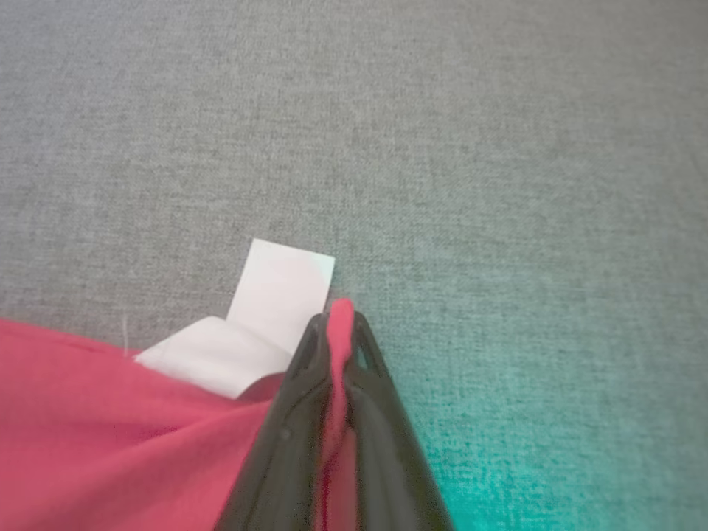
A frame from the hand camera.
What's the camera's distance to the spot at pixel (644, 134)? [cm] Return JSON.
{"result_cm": 13.5}
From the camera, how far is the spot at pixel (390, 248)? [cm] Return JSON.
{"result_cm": 10.8}
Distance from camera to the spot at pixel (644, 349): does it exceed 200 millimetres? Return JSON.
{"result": false}
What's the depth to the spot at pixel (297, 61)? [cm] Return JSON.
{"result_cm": 14.1}
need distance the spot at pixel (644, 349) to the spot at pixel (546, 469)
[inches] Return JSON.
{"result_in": 1.8}
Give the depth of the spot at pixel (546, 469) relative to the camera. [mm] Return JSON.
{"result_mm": 88}
